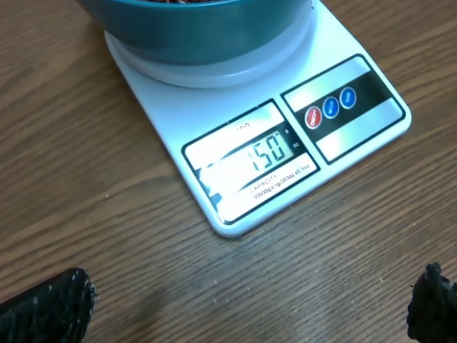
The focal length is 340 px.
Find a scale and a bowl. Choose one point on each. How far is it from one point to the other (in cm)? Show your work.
Scale: pixel (267, 137), depth ≈ 21.2 cm
Bowl: pixel (193, 27), depth ≈ 15.4 cm
Offset in the image plane ≈ 5.7 cm
Depth offset = 21.2 - 15.4 = 5.8 cm
Straight-line distance = √(offset in the image plane² + depth offset²) = √(5.7² + 5.8²) = 8.1 cm
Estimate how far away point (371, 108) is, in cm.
22.4
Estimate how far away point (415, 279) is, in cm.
20.1
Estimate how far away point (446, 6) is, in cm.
28.4
